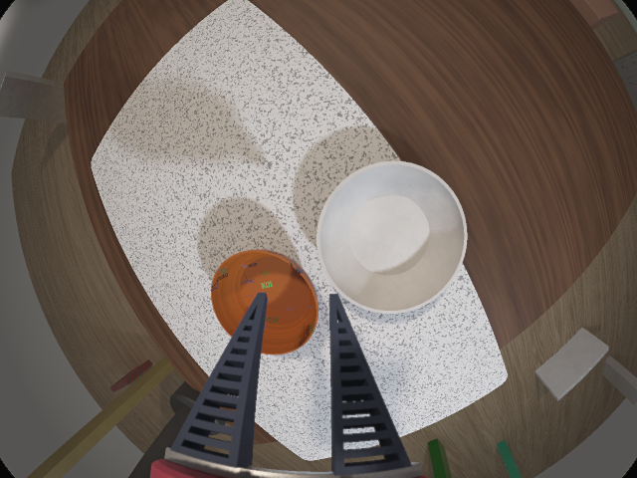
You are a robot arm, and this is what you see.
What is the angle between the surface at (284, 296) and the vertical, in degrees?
90
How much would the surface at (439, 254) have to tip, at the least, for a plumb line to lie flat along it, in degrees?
42
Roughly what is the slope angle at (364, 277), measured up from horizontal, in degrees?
46
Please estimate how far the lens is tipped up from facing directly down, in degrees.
13
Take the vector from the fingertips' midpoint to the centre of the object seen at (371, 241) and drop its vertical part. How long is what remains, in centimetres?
6
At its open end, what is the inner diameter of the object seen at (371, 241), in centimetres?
10
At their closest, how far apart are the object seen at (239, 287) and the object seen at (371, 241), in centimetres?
1
